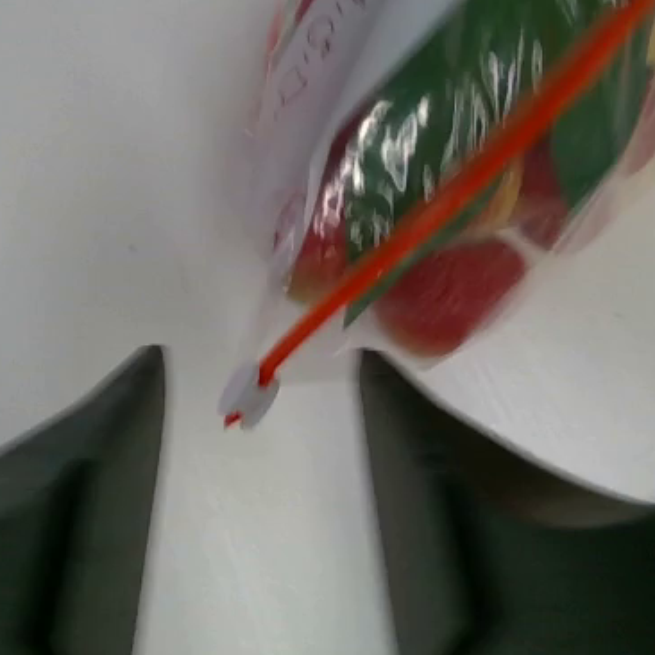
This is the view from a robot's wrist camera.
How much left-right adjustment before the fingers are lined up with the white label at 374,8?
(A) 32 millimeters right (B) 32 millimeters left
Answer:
A
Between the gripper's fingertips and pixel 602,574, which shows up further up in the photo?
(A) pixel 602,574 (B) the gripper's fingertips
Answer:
B
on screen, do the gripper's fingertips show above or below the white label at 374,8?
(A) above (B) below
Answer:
B
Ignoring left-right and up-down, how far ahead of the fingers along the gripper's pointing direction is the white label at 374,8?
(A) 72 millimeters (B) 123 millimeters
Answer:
B
